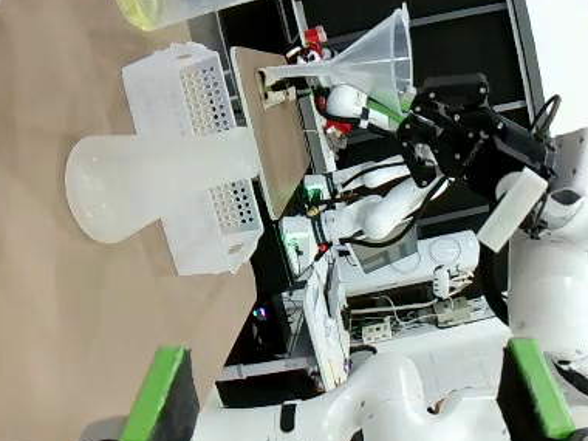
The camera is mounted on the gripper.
<question>Which one is closer up, the surface at (68,232) or the surface at (458,434)?</question>
<answer>The surface at (68,232).</answer>
<question>I need to know: is the surface at (25,310) over 180mm from the camera? Write 1 for yes and 0 for no.</question>
<answer>1</answer>
<question>How much is the distance from the surface at (324,222) to the surface at (364,0), in millimetres?</question>
<answer>2605mm.</answer>
<question>What distance is the surface at (293,5) from the camera at, in millimetres?</question>
<answer>4039mm.</answer>
<question>If I'm looking through this camera, how far away is the surface at (412,119), in millimetres?</question>
<answer>508mm.</answer>
<question>how far away is the surface at (364,0) from the camera in this shot
In millimetres, please.</question>
<answer>4037mm.</answer>
<question>Distance between the surface at (412,119) and the surface at (25,310) please
In millimetres, please.</question>
<answer>373mm.</answer>
<question>Determine the distance from the surface at (458,434) to the surface at (293,5). In millimetres, please.</question>
<answer>3800mm.</answer>
